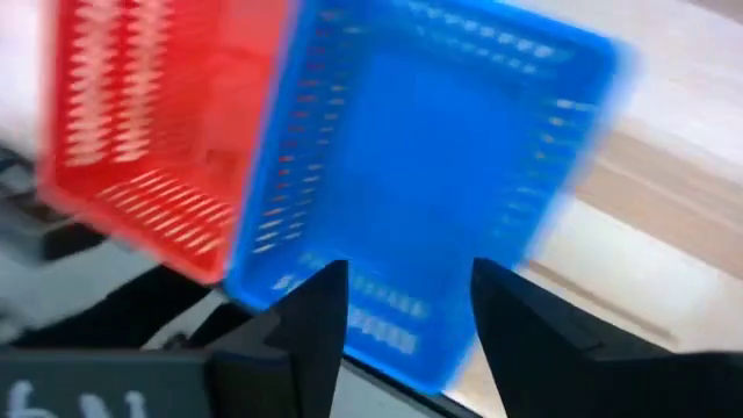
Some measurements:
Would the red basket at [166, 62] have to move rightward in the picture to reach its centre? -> Yes.
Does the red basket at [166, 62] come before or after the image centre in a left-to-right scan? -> Before.
